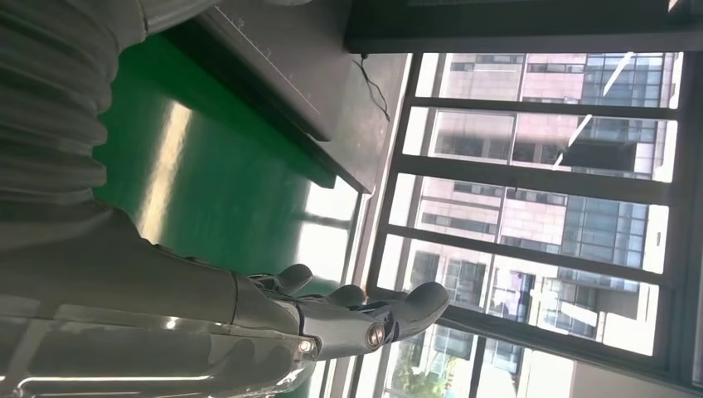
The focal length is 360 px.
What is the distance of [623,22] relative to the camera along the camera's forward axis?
0.47 metres

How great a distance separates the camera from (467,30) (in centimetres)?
55.0

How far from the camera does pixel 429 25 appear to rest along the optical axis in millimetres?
571

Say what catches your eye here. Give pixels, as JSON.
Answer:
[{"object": "belt", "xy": [207, 183]}]
